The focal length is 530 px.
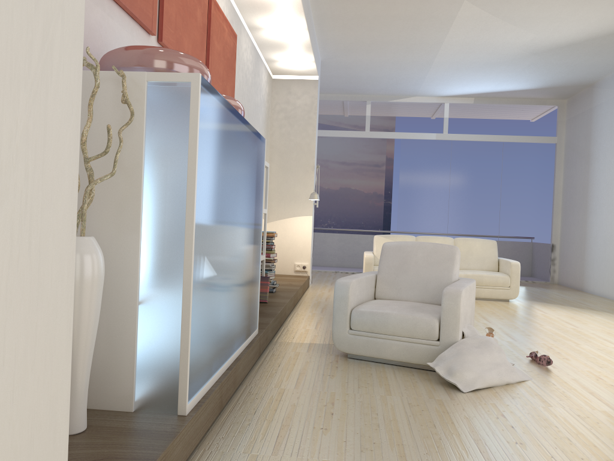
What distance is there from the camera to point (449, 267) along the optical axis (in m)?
4.16

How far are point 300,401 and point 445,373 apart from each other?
1.00 metres

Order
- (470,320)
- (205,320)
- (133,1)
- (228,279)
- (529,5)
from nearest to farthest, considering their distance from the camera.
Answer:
1. (205,320)
2. (228,279)
3. (133,1)
4. (470,320)
5. (529,5)

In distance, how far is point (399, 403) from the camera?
2.94 metres

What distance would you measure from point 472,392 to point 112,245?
2.25m

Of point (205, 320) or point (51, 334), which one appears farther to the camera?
point (205, 320)

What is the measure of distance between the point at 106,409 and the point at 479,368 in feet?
7.29

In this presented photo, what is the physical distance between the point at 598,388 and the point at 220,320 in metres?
2.47

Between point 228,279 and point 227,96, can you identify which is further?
point 227,96

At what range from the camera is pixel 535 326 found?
5529mm

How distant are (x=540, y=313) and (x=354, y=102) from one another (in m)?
6.04

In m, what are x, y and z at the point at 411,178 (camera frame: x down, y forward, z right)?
(-1.04, 10.62, 2.08)

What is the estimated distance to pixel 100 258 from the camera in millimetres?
1962

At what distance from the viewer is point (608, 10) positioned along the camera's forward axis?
6.16m

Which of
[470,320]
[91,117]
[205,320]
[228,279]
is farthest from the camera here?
[470,320]

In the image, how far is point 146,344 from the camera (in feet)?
7.17

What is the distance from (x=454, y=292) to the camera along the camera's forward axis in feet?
11.7

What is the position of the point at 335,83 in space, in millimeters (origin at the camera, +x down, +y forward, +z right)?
(-2723, 9876, 529)

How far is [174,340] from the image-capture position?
2.18 meters

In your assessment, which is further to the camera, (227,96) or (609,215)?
(609,215)

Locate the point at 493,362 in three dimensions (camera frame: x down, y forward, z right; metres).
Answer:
(0.85, 3.43, 1.20)

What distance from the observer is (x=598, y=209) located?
8.79m

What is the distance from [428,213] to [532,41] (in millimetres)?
4079
